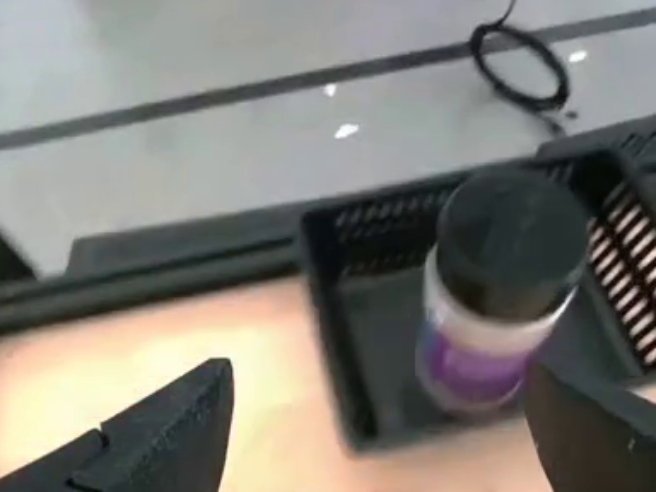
Tell me if the black basket @ (x=648, y=330) is further right than the fingers. Reply YES or NO.
YES.
what's the forward distance to the black basket @ (x=648, y=330) from the fingertips along the tool axis
(Unit: cm)
12.1
